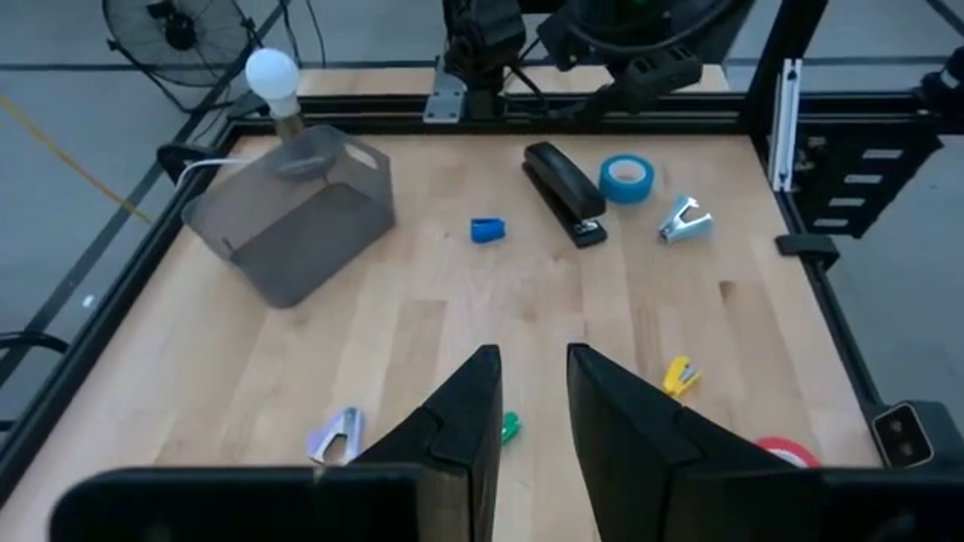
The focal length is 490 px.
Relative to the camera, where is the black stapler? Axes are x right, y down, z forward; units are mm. (90, -88, 527)
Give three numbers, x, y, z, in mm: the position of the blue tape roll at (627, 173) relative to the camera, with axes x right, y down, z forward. (172, -125, 593)
